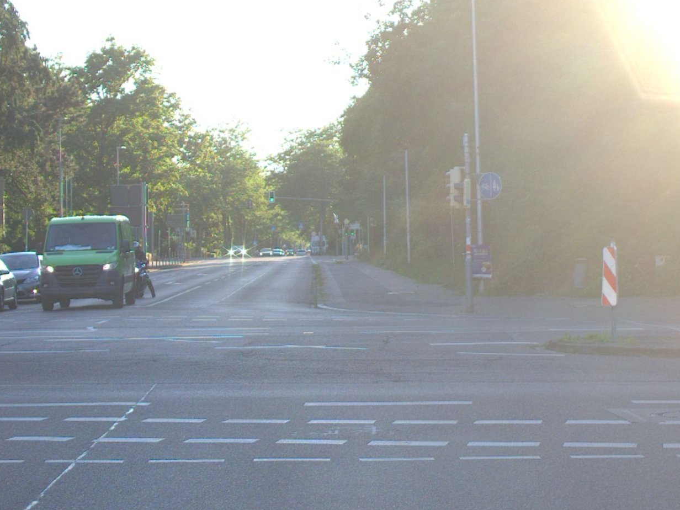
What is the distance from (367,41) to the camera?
53572 millimetres

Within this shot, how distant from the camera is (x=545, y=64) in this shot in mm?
53256

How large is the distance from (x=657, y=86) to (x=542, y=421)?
3076 cm

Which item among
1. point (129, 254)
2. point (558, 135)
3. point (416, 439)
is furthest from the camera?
point (558, 135)

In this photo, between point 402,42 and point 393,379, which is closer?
point 393,379

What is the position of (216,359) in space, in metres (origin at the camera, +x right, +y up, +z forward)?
(-1.54, -1.30, 23.65)

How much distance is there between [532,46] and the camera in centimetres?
5323

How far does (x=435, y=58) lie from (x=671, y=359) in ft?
109

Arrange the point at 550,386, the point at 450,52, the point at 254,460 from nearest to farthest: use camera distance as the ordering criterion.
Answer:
the point at 254,460 → the point at 550,386 → the point at 450,52

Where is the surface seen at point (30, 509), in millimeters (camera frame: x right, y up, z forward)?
(-1762, -1435, 10754)

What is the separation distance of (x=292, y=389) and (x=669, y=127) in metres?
25.2

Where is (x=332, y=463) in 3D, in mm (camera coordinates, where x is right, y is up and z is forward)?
(-51, -1426, 13001)

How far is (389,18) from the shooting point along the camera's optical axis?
188 feet

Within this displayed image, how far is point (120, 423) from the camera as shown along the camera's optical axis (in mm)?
15914

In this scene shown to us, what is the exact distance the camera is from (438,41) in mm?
56820

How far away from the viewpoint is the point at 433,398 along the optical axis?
59.2 ft

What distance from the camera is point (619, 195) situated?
47.0m

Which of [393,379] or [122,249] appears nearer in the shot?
[393,379]

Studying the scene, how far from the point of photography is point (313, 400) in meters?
17.9

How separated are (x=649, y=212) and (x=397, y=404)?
96.5ft

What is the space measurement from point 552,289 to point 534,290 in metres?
0.71

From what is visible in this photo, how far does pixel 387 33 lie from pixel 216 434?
39.6 metres

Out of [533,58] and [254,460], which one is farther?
[533,58]
